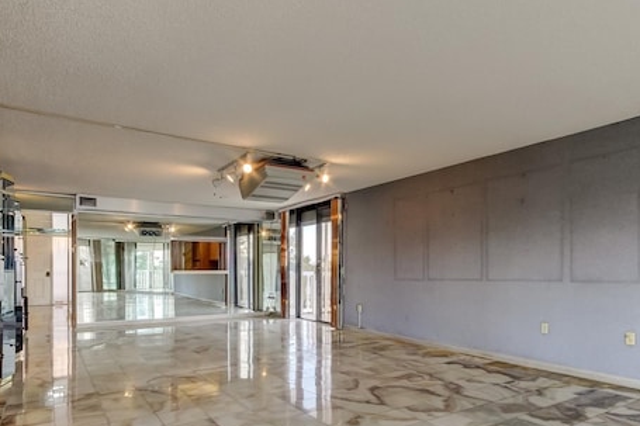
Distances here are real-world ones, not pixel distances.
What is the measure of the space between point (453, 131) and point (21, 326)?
19.3 feet

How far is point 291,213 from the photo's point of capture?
10.6 m

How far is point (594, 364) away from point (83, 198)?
9366mm

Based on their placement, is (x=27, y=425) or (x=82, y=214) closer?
(x=27, y=425)

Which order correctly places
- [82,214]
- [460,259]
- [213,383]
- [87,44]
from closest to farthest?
1. [87,44]
2. [213,383]
3. [460,259]
4. [82,214]

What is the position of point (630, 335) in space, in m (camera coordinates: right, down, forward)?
(3.17, 1.25, 4.14)

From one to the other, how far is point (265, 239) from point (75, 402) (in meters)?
7.78

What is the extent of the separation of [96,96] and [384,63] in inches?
99.1

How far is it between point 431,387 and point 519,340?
1693 millimetres

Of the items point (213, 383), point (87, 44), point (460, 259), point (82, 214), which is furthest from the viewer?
point (82, 214)

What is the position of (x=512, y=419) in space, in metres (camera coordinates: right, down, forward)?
(1.56, 1.68, 3.32)

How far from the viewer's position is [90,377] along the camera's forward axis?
5.01m

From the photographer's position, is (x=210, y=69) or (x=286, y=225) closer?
(x=210, y=69)

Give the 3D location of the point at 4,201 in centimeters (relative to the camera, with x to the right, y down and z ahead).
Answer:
(-355, -11, 518)

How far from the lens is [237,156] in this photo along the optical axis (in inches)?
235

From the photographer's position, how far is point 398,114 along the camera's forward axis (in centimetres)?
425

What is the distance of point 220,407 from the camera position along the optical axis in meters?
3.84

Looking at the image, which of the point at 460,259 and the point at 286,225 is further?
the point at 286,225

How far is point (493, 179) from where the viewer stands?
18.8 feet

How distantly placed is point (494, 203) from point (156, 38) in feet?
14.6

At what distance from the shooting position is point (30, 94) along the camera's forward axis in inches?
156

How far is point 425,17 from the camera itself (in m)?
2.61

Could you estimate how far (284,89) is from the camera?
372cm
